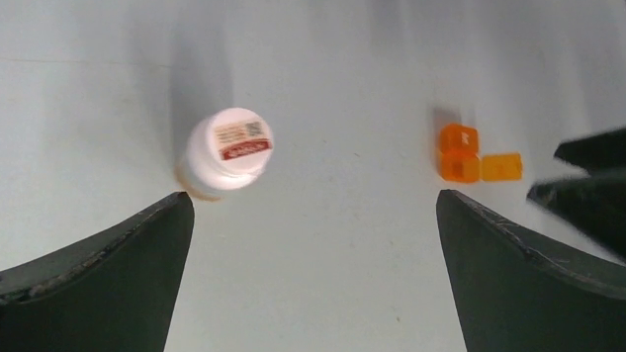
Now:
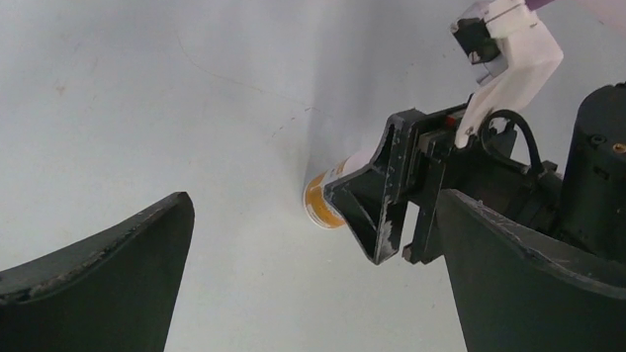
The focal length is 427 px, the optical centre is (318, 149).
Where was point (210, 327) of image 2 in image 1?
out of view
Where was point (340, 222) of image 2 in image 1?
[224, 194]
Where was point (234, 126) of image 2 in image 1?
[61, 117]
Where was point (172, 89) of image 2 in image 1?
out of view
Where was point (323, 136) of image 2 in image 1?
[182, 97]
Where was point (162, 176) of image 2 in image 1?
out of view
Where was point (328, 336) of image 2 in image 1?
[238, 314]
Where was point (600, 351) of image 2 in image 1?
on the gripper
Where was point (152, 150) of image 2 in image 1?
out of view
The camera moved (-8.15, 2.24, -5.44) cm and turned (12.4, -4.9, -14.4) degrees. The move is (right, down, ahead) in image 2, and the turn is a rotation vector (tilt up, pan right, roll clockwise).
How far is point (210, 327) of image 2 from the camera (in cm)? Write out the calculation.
Same point in image 1: out of view, so can't triangulate
Depth ≈ 31.5 cm
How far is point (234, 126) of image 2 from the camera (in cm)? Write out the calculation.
Same point in image 1: (61, 117)
Lens distortion: small
Without the rotation = (61, 117) rotated by (-12.4, 4.9, 14.4) degrees = (114, 153)
Disparity in x = 114 - 234 = -120 px
Pixels from centre = 114 - 318 = -204 px
Depth = (focal length * move right - pixels from centre * move ahead) / disparity = (427 * (-8.15) - (-204) * (-5.44)) / (-120) = (-3480.05 - 1109.76) / (-120) = -4589.81 / (-120) = 38.2 cm
